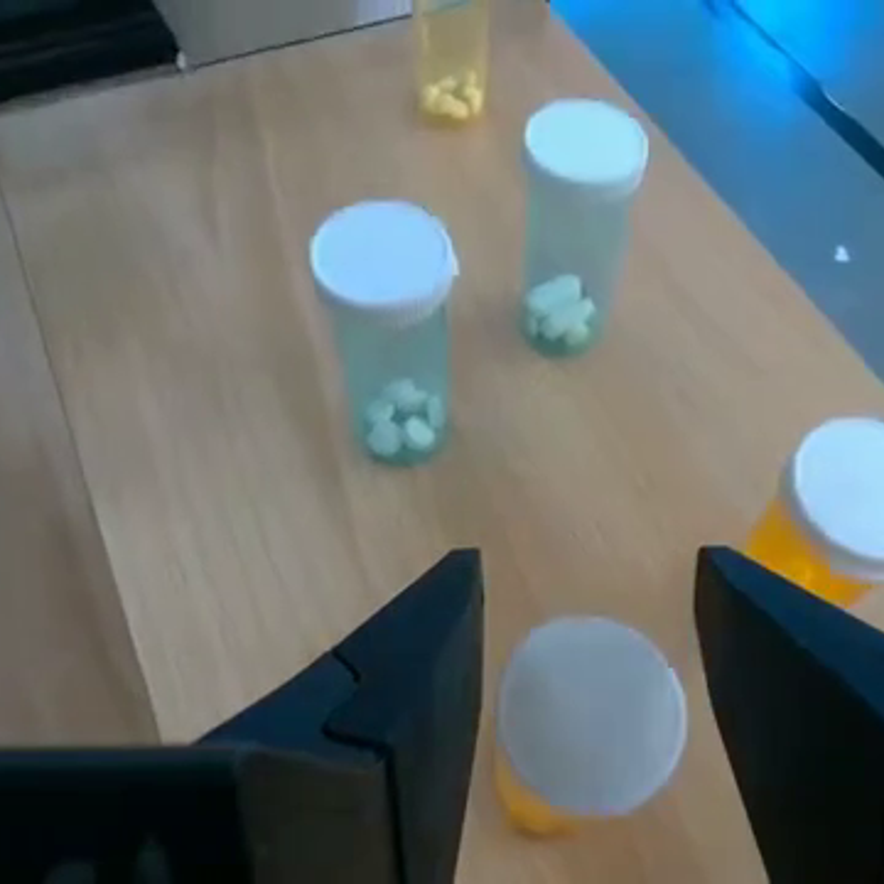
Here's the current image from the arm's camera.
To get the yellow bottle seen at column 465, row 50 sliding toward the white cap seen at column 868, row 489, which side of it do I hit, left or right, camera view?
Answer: left
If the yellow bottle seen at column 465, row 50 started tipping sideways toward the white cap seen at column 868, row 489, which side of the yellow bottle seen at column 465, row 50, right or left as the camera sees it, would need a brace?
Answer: right
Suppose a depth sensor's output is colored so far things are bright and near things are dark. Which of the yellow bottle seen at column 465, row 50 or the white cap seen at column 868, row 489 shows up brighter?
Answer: the yellow bottle
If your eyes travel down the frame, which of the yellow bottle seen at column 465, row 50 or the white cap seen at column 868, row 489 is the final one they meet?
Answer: the white cap
